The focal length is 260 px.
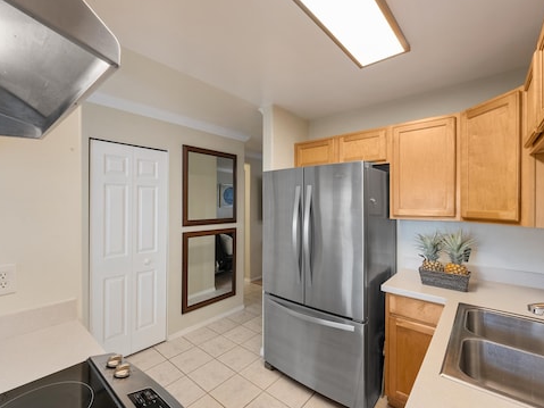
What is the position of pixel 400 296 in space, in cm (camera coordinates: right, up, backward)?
(86, -63, -178)

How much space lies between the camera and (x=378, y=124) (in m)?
2.57

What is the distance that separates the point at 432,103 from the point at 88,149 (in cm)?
297

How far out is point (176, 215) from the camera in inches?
111

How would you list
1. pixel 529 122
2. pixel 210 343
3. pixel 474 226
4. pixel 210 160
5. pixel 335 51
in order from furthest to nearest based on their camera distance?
pixel 210 160 > pixel 210 343 > pixel 474 226 > pixel 335 51 > pixel 529 122

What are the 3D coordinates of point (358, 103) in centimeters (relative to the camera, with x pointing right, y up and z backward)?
(81, 94, -258)

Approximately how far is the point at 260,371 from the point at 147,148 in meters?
2.35

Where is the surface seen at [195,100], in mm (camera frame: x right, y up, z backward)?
(-707, 939, -2398)

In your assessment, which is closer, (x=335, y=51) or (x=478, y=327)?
(x=478, y=327)

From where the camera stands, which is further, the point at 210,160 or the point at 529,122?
the point at 210,160

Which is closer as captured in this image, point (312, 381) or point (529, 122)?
point (529, 122)

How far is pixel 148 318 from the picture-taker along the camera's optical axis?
2535mm

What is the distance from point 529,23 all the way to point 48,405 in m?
2.66

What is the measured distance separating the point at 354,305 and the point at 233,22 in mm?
1860

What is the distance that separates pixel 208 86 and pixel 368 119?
1.54 m

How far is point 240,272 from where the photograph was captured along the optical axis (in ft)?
11.7

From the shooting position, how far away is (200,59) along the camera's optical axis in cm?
177

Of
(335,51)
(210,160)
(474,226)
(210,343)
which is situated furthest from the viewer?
(210,160)

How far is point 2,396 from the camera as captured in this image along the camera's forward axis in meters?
0.70

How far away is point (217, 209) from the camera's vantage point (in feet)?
10.8

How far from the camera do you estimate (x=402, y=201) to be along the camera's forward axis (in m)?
2.07

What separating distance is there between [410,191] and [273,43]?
1.43 metres

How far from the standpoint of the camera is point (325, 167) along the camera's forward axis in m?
1.94
